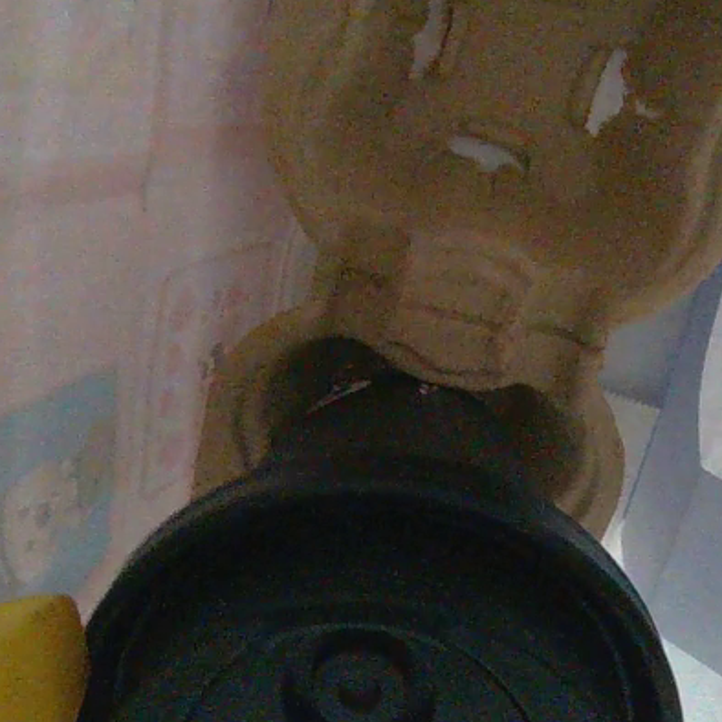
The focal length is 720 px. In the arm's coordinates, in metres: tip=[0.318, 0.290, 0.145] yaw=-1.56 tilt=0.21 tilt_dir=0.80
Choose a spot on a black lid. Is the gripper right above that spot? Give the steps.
Black lid: pixel (369, 649)
Going straight down, the gripper lands at: (432, 625)
Error right in the image: about -0.005 m
Error up in the image: about 0.004 m
Image right, in the arm's axes = (cos(yaw), sin(yaw)) = (cos(-1.56), sin(-1.56)) = (0.011, -1.000)
Image up, in the arm's axes = (-sin(yaw), cos(yaw)) = (1.000, 0.011)
Move = error right * image right + error up * image up = -0.005 * (0.011, -1.000) + 0.004 * (1.000, 0.011) = (0.004, 0.005) m
New position = tip + move = (0.318, 0.290) + (0.004, 0.005) = (0.322, 0.295) m
Length of the move = sqrt(0.004^2 + 0.005^2) = 0.006 m
Lined up (within 0.02 m)? 0.006 < 0.02, so yes
